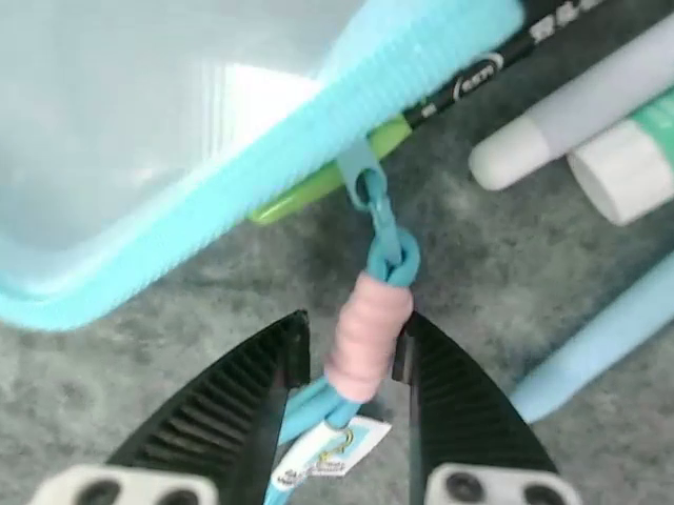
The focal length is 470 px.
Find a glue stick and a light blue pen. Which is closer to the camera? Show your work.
Glue stick: pixel (632, 158), depth ≈ 10.0 cm
Light blue pen: pixel (599, 348), depth ≈ 12.5 cm
Compare the depths: 10.0 < 12.5
Closer: glue stick
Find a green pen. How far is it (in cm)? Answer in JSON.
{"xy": [315, 188], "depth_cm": 11.1}
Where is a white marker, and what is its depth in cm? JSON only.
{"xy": [590, 116], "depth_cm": 10.1}
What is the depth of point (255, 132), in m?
0.110
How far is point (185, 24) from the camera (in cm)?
10.1
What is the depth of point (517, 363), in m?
0.134
